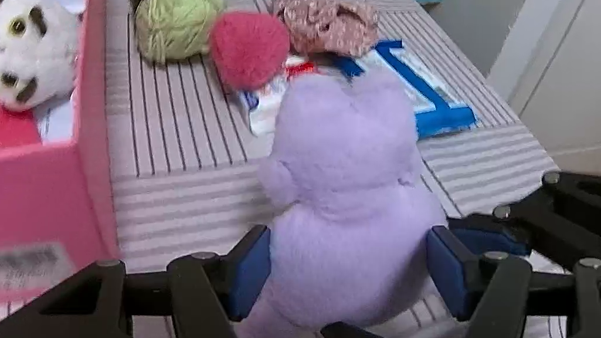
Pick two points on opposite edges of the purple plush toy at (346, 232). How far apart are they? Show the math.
True size ≈ 9.6 cm
Opposite edges: (334, 322), (369, 70)
Size in pixels = √((369 − 334)² + (322 − 70)²) = 254 px
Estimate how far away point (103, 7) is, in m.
0.31
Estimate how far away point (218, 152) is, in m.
0.28
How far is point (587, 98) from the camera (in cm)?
97.0
